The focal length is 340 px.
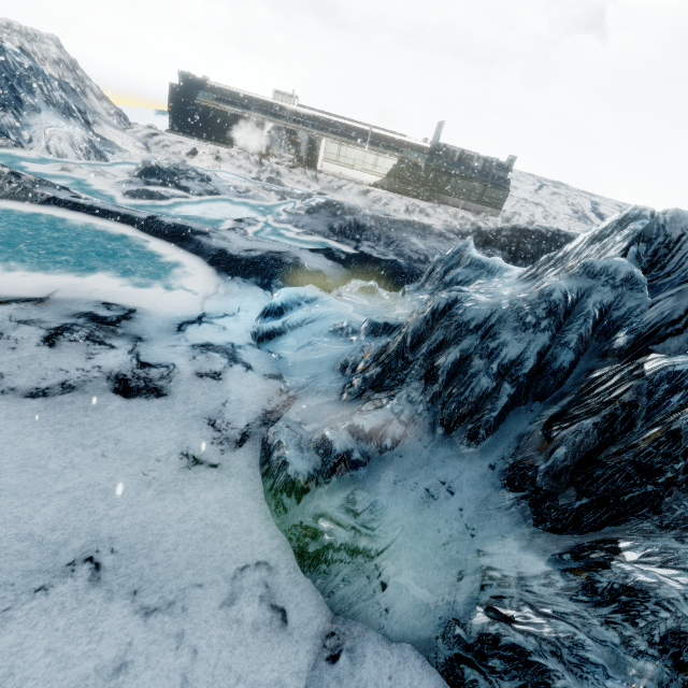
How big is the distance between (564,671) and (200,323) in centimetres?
878

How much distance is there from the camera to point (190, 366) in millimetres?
7098

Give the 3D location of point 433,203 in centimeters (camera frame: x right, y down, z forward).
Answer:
(905, -1415, 3469)

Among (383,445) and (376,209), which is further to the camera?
(376,209)

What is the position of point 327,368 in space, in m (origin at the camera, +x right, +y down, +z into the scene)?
(-0.37, 0.53, 7.59)

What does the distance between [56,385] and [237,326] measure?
3.99 metres

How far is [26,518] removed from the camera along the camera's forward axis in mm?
4363

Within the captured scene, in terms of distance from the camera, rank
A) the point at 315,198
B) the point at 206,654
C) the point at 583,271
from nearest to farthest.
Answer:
the point at 206,654, the point at 583,271, the point at 315,198

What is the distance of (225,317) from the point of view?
942 cm

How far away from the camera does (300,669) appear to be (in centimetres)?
377

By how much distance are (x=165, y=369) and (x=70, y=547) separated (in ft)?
10.9

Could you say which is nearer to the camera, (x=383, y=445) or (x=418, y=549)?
(x=418, y=549)

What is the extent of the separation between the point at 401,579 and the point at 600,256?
6.07 metres

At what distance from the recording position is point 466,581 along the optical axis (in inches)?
147

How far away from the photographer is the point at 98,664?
3.41 metres

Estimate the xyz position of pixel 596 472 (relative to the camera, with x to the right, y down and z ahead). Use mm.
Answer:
(2664, 1357, 3635)

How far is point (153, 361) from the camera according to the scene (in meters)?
6.94

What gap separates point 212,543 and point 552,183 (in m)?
68.1

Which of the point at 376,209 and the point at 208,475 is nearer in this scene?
the point at 208,475

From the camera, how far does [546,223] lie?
127 ft

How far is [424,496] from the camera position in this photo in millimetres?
4488

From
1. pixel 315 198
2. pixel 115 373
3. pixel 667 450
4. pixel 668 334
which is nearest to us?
pixel 667 450

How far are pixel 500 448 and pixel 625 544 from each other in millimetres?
1561
